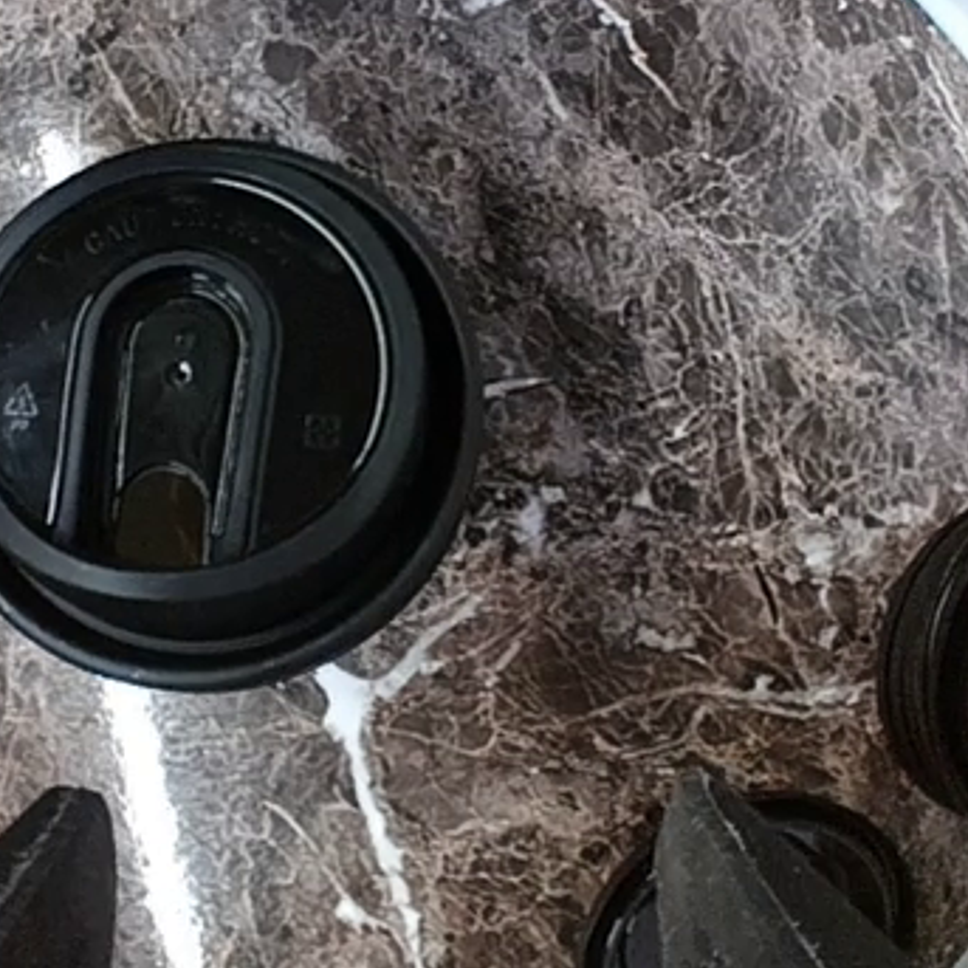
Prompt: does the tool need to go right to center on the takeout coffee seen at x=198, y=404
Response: no

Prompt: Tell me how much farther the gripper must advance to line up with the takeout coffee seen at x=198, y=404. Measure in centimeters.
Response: Approximately 5.7cm.

